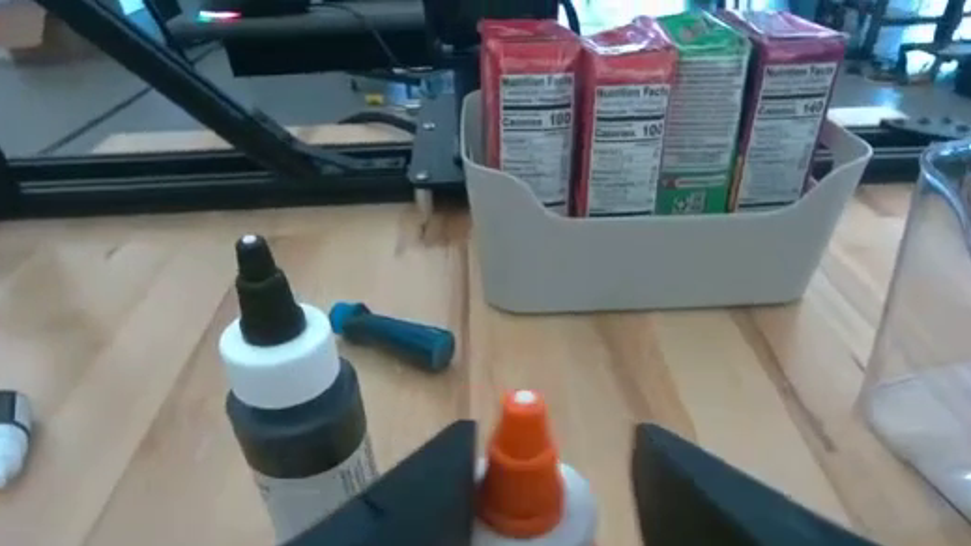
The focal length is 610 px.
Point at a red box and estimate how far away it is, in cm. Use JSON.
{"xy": [528, 47], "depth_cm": 27.6}
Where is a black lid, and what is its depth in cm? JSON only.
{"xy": [272, 316], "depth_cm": 14.5}
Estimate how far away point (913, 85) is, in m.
3.526
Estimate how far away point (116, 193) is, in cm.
42.5
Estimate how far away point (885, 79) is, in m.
3.610
